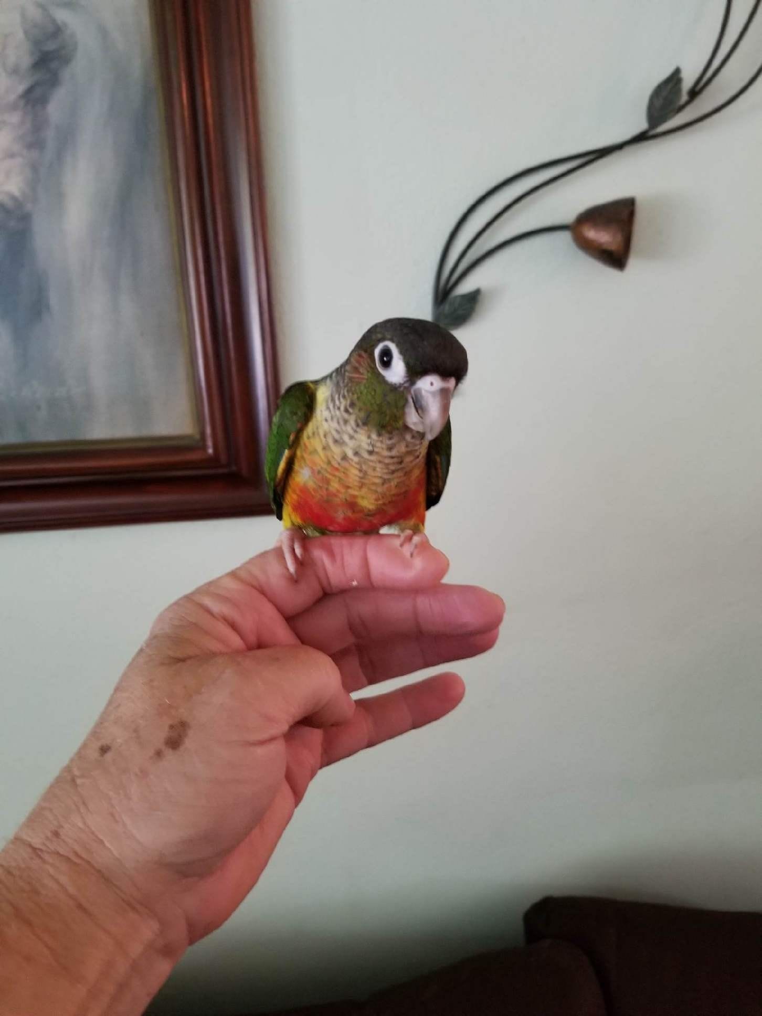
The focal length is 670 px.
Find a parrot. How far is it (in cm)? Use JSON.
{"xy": [367, 438], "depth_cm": 24.2}
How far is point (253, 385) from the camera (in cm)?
32.5
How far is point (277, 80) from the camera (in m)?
0.301
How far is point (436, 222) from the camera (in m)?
0.318
